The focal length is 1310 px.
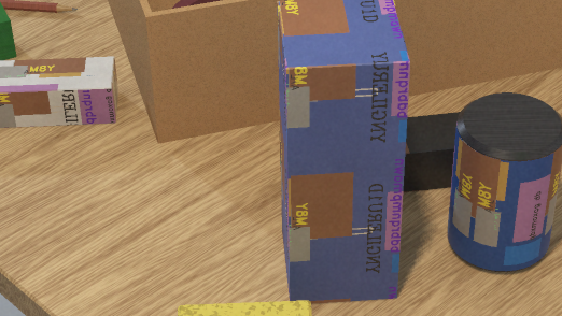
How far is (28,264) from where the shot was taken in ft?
3.084

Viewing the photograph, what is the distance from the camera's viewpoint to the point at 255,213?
0.979m

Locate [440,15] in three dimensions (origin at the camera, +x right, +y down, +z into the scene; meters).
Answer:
(0.128, -0.115, 1.047)

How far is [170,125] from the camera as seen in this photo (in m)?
1.038

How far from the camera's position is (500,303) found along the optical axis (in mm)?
902

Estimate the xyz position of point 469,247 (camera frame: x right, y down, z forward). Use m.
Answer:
(0.133, 0.063, 0.918)

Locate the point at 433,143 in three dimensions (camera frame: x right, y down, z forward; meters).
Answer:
(0.114, -0.011, 0.978)

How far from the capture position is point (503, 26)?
3.519ft

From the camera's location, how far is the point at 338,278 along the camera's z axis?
89.0 centimetres

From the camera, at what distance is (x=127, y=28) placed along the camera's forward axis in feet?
3.609

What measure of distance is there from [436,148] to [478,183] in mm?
98

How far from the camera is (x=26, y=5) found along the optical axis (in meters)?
1.196

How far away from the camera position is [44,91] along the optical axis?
3.425ft
